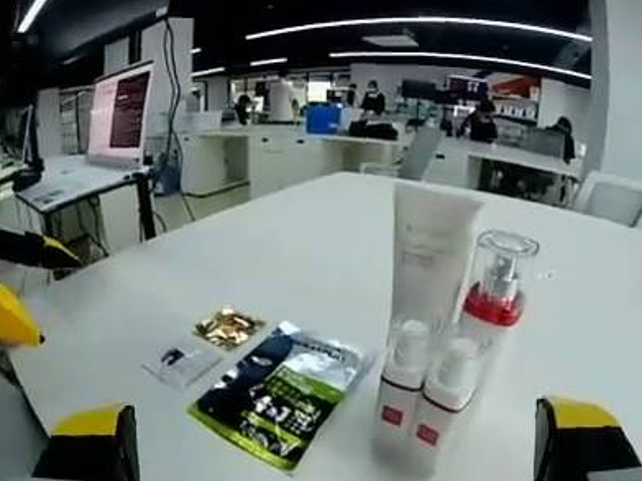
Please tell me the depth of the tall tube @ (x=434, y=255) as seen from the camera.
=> The tall tube @ (x=434, y=255) sits about 8.6 in away.
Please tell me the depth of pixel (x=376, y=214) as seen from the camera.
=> Pixel (x=376, y=214) sits about 31.7 in away.
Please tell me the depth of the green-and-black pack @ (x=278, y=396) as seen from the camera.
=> The green-and-black pack @ (x=278, y=396) sits about 11.2 in away.
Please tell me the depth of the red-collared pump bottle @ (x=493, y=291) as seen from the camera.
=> The red-collared pump bottle @ (x=493, y=291) sits about 7.7 in away.
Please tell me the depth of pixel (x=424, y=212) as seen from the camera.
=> Pixel (x=424, y=212) sits about 8.6 in away.
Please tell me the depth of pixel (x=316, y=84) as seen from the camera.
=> Pixel (x=316, y=84) sits about 221.7 in away.
